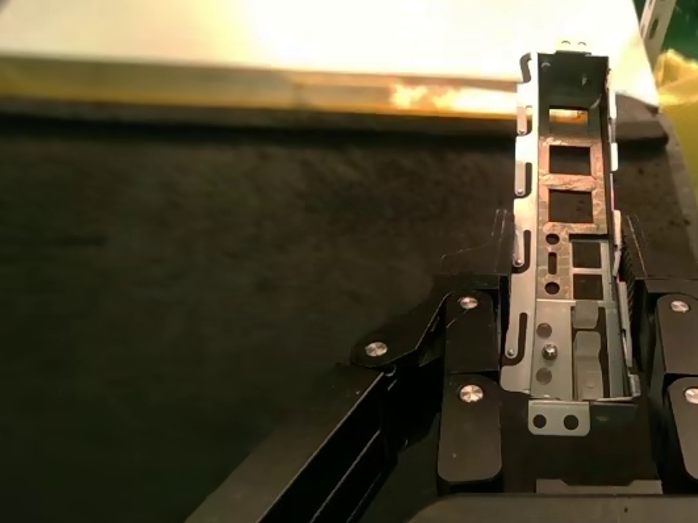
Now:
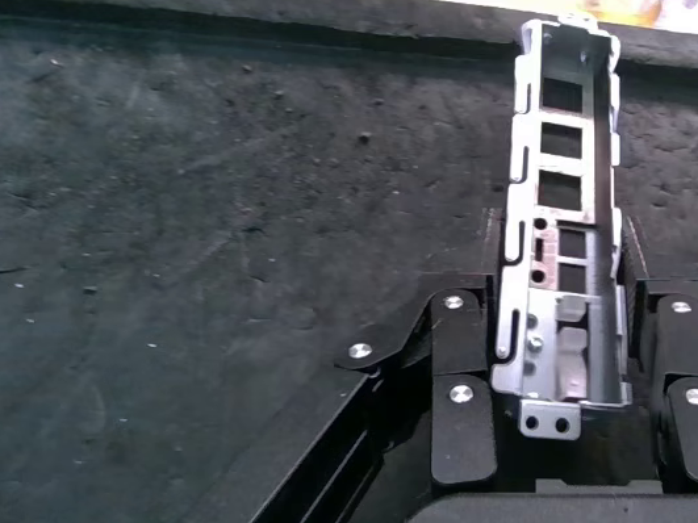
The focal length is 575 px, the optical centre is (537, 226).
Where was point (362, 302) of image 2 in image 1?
[438, 249]
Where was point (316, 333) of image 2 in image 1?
[420, 260]
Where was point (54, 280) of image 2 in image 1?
[323, 239]
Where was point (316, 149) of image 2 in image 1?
[416, 188]
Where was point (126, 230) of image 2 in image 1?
[345, 221]
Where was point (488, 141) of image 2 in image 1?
[493, 182]
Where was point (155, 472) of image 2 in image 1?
[367, 303]
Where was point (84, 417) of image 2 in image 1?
[341, 285]
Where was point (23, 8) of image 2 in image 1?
[293, 133]
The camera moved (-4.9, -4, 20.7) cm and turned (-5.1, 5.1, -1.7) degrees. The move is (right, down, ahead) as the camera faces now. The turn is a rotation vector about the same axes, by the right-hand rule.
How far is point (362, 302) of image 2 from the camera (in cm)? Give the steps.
Match in image 1: (438, 249)
Lens distortion: small
With the camera's turn undone = (438, 249) rotated by (5.1, -5.1, 1.7) degrees = (384, 194)
Shift in y = 194 - 302 = -108 px
Pixels from centre = 194 - 226 = -32 px
Depth = (focal length * move down - pixels from centre * move ahead) / shift = (575 * (-4) - (-32) * 20.7) / (-108) = (-2300 - (-662.4)) / (-108) = -1637.6 / (-108) = 15.2 cm
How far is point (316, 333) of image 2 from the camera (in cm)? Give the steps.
Match in image 1: (420, 260)
Lens distortion: small
With the camera's turn undone = (420, 260) rotated by (5.1, -5.1, 1.7) degrees = (365, 205)
Shift in y = 205 - 333 = -128 px
Pixels from centre = 205 - 226 = -21 px
Depth = (focal length * move down - pixels from centre * move ahead) / shift = (575 * (-4) - (-21) * 20.7) / (-128) = (-2300 - (-434.7)) / (-128) = -1865.3 / (-128) = 14.6 cm
